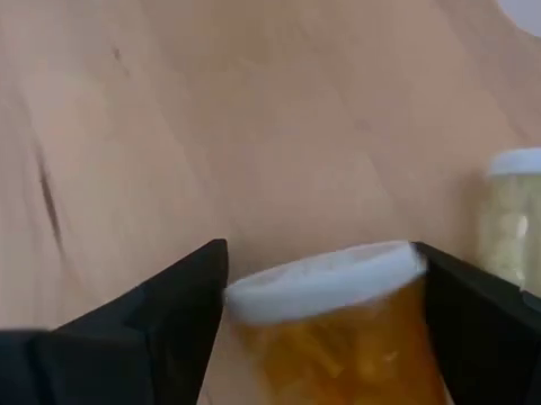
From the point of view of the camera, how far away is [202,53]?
126mm

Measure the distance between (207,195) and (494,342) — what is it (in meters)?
0.084

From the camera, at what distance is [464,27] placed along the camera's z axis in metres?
0.118

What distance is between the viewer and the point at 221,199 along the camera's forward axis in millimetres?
115

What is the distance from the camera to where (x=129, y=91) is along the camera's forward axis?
12.5 cm

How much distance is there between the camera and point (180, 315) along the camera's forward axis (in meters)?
0.076

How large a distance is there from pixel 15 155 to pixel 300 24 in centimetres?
10.7

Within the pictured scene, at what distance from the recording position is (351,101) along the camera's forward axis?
11.7 cm

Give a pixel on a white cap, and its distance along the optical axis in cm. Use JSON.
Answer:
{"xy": [327, 284], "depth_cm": 8.8}

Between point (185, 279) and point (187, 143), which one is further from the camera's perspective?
point (187, 143)

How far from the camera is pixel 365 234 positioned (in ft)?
0.365

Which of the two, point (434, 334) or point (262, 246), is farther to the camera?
point (262, 246)

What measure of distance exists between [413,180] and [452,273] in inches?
1.52

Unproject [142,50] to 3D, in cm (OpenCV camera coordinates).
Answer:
(-4.5, -5.3, 12.8)

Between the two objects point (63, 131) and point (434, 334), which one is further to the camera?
point (63, 131)

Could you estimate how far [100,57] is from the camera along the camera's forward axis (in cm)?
12.8

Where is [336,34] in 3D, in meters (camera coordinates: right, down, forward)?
(0.023, -0.058, 0.123)

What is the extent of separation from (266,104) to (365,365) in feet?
0.273
